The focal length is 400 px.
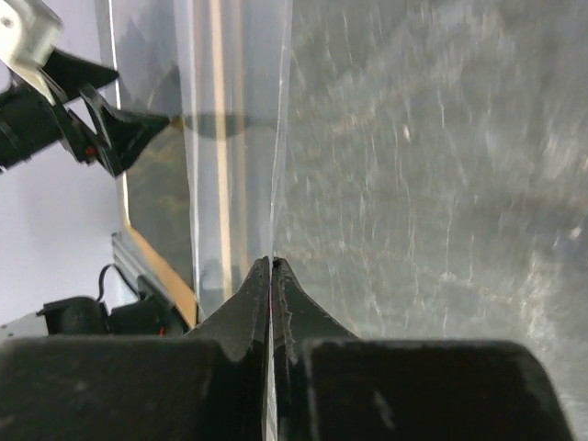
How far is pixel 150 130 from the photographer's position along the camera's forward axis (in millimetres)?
396

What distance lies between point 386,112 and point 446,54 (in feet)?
0.125

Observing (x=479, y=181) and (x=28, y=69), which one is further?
(x=28, y=69)

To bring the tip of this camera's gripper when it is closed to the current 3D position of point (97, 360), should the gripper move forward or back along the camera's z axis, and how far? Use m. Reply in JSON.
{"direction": "back", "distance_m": 0.117}

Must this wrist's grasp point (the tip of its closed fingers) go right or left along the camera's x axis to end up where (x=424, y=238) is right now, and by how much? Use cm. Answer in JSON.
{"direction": "right", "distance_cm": 7.0}

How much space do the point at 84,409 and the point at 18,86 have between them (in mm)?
390

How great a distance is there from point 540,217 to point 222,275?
288mm

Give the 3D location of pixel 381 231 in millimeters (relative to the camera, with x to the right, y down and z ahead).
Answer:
(46, 6, 212)

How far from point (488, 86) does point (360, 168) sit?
0.248ft

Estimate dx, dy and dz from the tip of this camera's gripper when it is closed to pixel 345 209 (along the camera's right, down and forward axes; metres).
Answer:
(0.038, -0.023, 0.081)

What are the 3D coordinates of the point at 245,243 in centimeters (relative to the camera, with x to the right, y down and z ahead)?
(-4.1, 1.9, 33.6)

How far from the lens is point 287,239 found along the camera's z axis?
0.284 meters

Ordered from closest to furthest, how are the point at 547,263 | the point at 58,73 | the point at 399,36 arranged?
the point at 547,263, the point at 399,36, the point at 58,73

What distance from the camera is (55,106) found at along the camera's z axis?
31.4 centimetres

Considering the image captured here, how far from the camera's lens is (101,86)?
0.431 metres

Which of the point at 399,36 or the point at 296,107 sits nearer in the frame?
the point at 399,36

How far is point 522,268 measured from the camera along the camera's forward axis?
157 mm

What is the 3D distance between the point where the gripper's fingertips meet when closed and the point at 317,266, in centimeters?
11.5

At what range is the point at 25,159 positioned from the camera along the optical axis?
1.098 ft

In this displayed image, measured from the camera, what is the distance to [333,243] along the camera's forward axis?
0.245 metres

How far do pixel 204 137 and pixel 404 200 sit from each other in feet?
0.750

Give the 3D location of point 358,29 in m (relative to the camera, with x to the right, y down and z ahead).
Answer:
(0.033, -0.097, 0.203)

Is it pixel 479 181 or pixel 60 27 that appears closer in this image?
pixel 479 181

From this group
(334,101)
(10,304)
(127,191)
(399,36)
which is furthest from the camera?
(10,304)

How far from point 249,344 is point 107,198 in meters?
0.808

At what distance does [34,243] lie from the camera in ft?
2.373

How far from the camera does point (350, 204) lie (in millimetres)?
227
